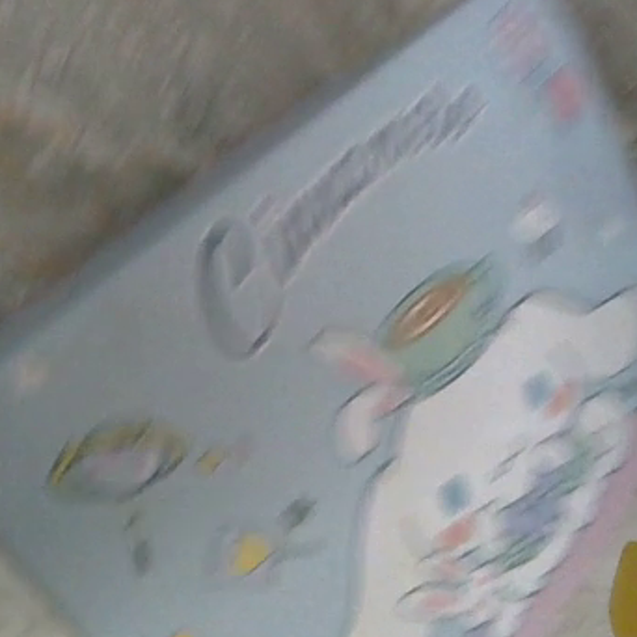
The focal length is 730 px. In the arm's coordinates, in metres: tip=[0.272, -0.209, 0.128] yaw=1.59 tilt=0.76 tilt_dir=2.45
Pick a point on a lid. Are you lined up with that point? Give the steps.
Lid: pixel (377, 421)
Going straight down, the gripper lands at: (169, 534)
Gap right in the picture: about 0.044 m
Gap up in the picture: about 0.018 m
Picture right, in the arm's axes = (cos(yaw), sin(yaw)) = (cos(1.59), sin(1.59)) = (-0.019, 1.000)
Picture up, in the arm's axes = (-sin(yaw), cos(yaw)) = (-1.000, -0.019)
Move = gap right * picture right + gap up * picture up = 0.044 * (-0.019, 1.000) + 0.018 * (-1.000, -0.019) = (-0.019, 0.044) m
Target = tip + move = (0.272, -0.209) + (-0.019, 0.044) = (0.253, -0.165) m
Length of the move = sqrt((-0.019)^2 + 0.044^2) = 0.048 m
Lined up (within 0.02 m)? 0.048 >= 0.02, so no
